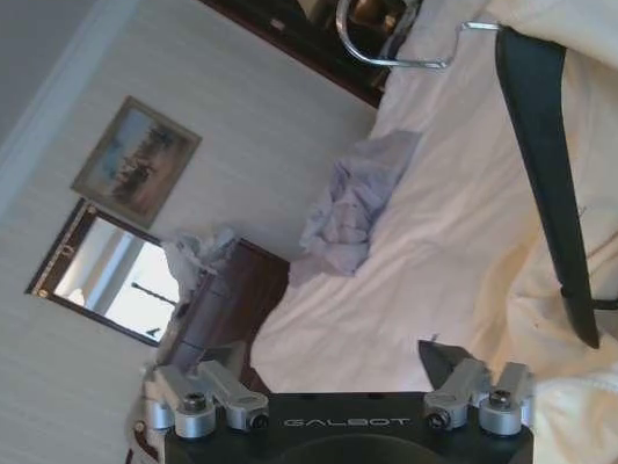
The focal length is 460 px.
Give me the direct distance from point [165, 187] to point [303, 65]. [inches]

56.5 in.

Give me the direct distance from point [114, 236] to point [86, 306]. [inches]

19.8 in.

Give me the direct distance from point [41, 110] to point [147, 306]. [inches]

59.7 in.

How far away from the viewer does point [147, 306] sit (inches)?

122.0 in.

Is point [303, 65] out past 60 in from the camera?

Yep.

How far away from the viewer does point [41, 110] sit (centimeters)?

312.2 cm.

